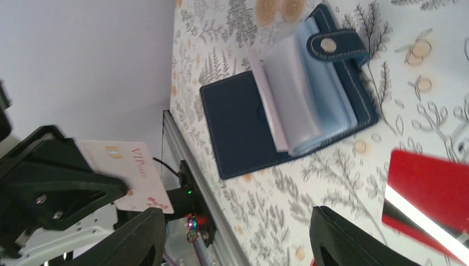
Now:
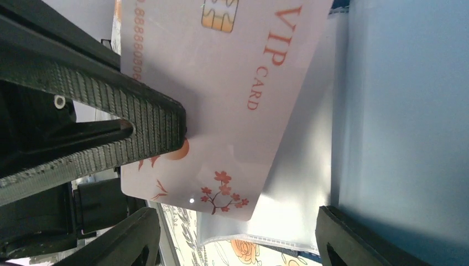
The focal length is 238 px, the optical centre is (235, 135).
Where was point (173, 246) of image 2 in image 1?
[221, 211]
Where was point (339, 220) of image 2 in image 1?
on the gripper
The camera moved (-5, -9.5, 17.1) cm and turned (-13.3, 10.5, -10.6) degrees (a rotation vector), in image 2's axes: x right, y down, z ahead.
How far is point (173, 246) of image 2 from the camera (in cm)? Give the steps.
Match in image 1: (221, 211)
Lens distortion: small
Without the rotation = (221, 211) rotated by (13.3, -10.5, 10.6) degrees = (169, 147)
Shift in y = 147 − 246 = -99 px
Pixels from centre = 147 − 135 = 12 px
Depth = (focal length × move down − pixels from centre × move ahead) / shift = (238 × (-9.5) − 12 × 17.1) / (-99) = (-2261 − 205.2) / (-99) = -2466.2 / (-99) = 24.9 cm
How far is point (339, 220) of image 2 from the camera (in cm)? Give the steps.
Match in image 1: it moves with the camera, so can't triangulate
Depth by eye ≈ 7.8 cm
